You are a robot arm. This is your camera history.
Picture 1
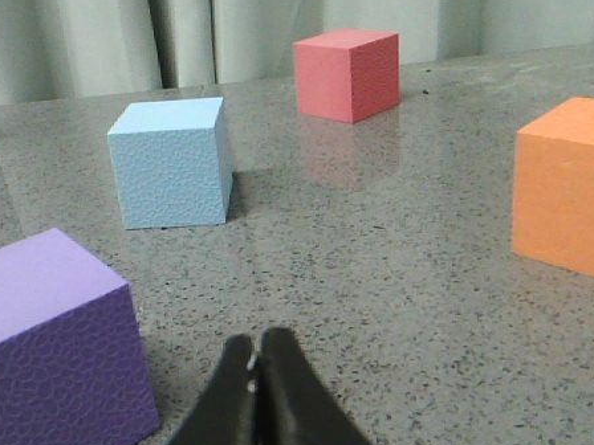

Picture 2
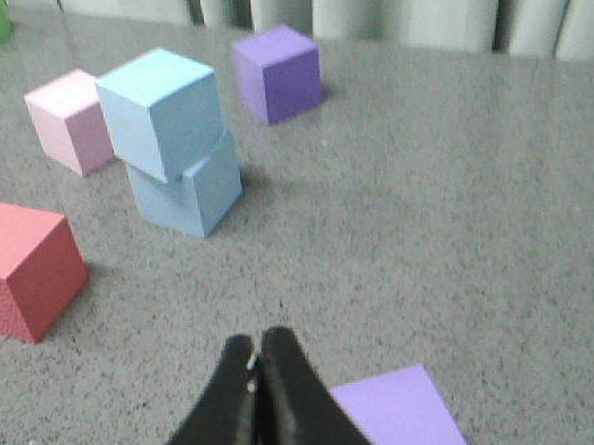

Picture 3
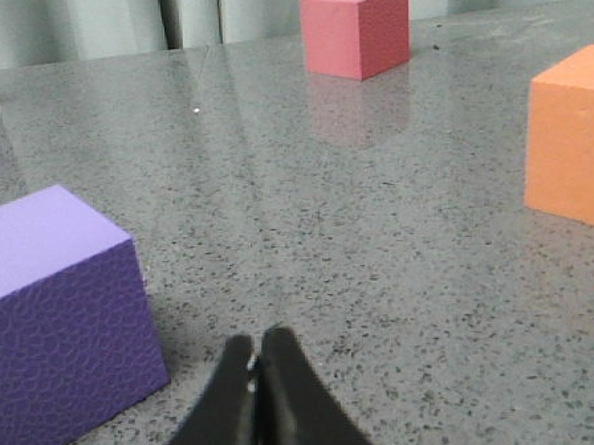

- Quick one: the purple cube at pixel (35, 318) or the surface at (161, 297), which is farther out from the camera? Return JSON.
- {"value": "surface at (161, 297)"}
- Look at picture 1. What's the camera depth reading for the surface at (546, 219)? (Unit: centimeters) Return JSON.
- {"value_cm": 30.3}
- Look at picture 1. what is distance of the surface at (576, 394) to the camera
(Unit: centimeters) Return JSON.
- {"value_cm": 23.6}
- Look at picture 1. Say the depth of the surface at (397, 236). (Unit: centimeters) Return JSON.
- {"value_cm": 34.8}
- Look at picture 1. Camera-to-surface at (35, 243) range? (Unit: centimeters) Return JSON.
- {"value_cm": 23.6}
